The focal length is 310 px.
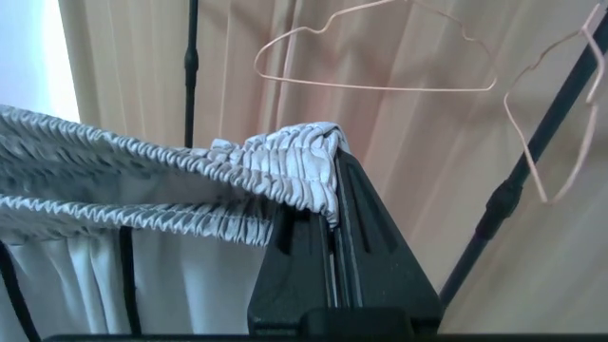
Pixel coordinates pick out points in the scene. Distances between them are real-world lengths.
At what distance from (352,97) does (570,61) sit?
0.436 m

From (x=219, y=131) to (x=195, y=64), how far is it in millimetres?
303

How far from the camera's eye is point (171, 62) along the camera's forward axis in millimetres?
1140

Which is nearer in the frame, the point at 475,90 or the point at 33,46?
the point at 475,90

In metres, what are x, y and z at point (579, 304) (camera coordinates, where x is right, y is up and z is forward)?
(0.616, -0.294, 0.682)

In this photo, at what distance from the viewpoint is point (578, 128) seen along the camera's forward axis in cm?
58.1

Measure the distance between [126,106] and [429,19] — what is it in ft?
4.279

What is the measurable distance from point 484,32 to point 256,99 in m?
0.634

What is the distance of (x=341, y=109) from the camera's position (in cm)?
83.3

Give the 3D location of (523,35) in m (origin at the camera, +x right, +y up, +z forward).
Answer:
(0.421, 0.259, 0.581)

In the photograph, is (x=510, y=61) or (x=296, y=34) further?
(x=296, y=34)

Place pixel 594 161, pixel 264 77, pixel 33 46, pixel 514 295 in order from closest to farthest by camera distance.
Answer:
pixel 594 161 < pixel 514 295 < pixel 264 77 < pixel 33 46

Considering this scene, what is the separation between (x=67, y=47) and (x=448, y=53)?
5.446ft

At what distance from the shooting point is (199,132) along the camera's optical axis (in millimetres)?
1186

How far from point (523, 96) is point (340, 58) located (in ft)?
1.346

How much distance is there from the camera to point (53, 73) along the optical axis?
1.548 meters

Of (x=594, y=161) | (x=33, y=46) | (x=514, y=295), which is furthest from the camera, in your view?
(x=33, y=46)

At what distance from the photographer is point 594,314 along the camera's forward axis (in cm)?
67.4

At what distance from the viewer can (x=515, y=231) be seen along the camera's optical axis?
702mm

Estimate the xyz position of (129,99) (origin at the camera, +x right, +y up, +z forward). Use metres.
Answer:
(-0.768, 0.323, 1.368)

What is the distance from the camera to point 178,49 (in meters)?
1.089

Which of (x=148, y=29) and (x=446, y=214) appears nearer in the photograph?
(x=446, y=214)

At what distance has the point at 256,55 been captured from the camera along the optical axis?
922mm
